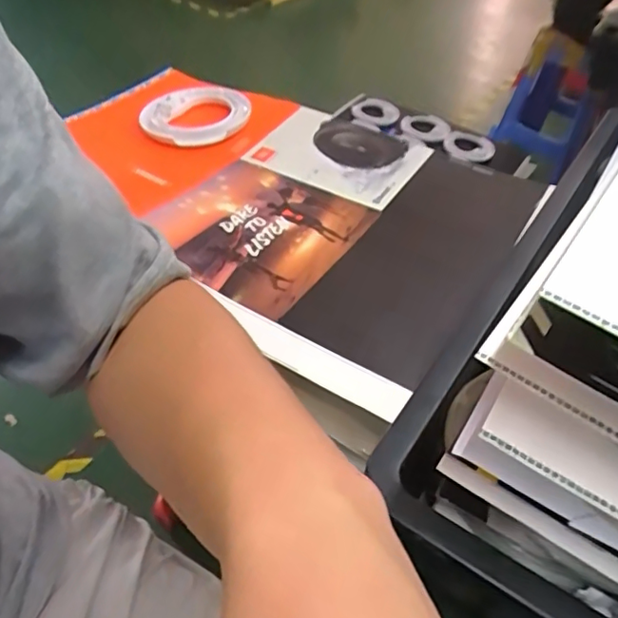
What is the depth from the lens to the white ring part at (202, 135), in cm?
68.8
